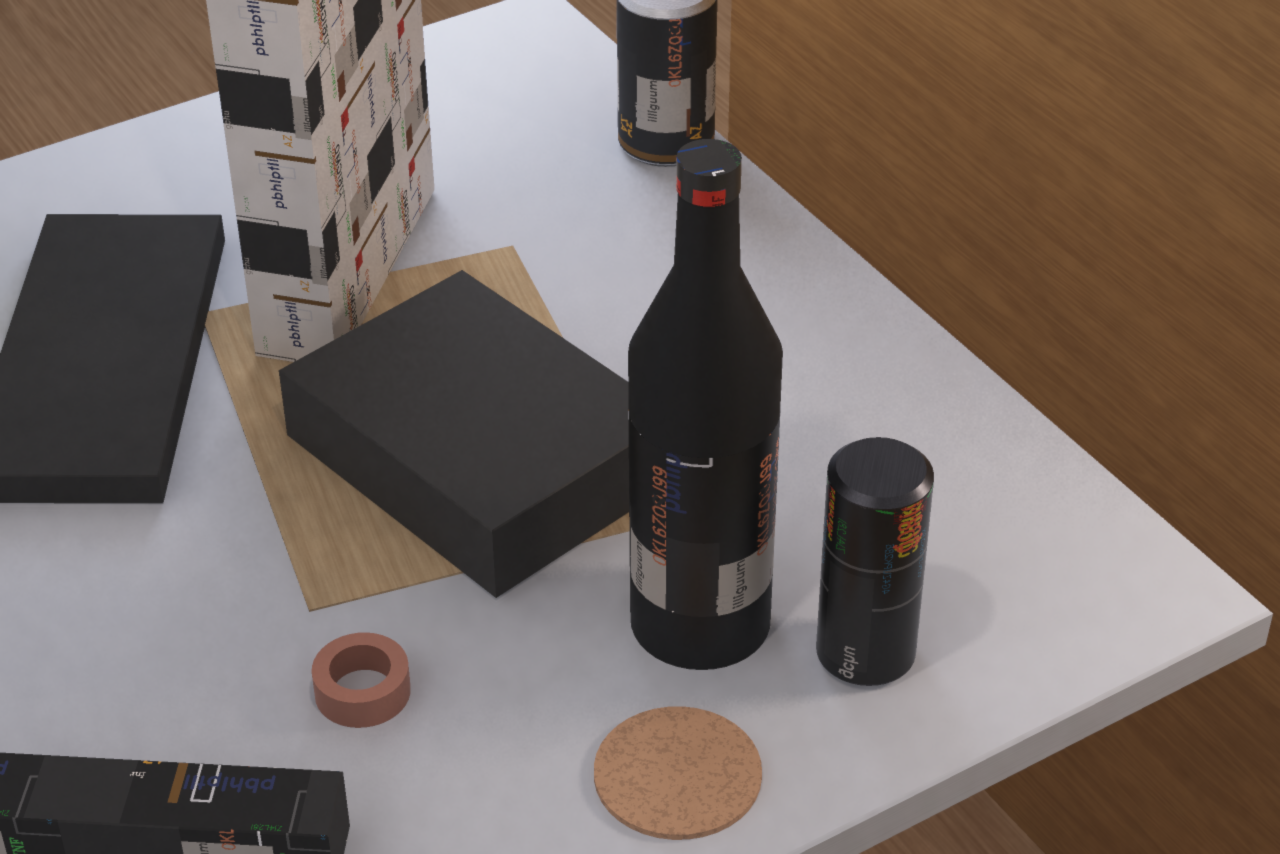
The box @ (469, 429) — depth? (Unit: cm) Maybe 134 centimetres.
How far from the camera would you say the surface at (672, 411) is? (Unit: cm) 116 centimetres, roughly.
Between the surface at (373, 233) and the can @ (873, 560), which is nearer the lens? I'd say the can @ (873, 560).
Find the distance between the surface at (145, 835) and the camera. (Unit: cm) It's about 114 centimetres away.
